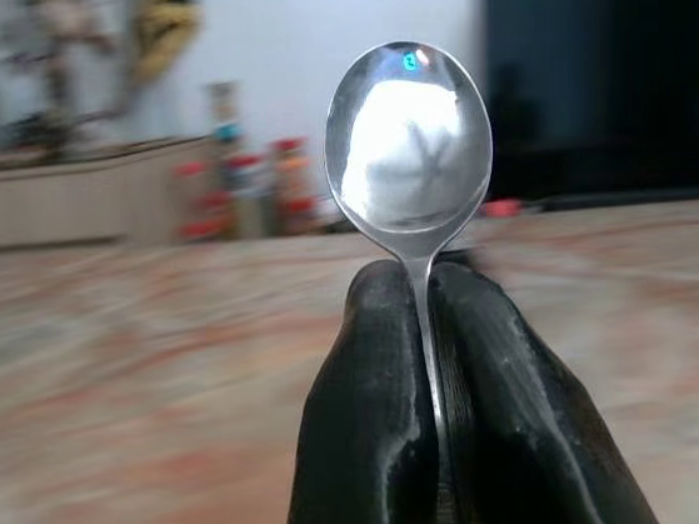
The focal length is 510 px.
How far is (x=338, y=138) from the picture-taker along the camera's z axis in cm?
12.1

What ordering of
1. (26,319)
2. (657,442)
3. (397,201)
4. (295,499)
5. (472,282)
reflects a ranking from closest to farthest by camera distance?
(295,499), (472,282), (397,201), (657,442), (26,319)

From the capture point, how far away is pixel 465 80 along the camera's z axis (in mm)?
119

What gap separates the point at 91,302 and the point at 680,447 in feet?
2.625

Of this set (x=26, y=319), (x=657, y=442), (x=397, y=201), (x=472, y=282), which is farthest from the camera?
(x=26, y=319)

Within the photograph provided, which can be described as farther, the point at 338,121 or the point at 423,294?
the point at 338,121

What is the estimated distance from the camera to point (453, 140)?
116 mm

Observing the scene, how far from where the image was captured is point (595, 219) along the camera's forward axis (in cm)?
85.8

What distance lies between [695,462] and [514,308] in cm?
32.4

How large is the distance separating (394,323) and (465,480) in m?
0.023

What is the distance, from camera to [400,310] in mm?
75

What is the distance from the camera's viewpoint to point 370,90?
0.120 metres

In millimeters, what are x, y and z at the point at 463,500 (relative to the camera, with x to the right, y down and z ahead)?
(15, 32, 68)

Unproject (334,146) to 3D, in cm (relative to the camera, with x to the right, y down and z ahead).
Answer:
(-0.4, -2.8, 12.1)

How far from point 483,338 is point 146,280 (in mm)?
878

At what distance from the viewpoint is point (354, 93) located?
121 mm

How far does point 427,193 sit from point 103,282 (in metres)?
0.896

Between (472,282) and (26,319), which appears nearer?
(472,282)

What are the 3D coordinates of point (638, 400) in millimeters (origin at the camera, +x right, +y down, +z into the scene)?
(218, 105, 371)

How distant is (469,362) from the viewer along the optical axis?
0.222 feet

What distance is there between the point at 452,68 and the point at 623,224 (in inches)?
32.67

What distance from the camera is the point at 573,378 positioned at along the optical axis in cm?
6.6

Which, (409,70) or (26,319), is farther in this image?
(26,319)
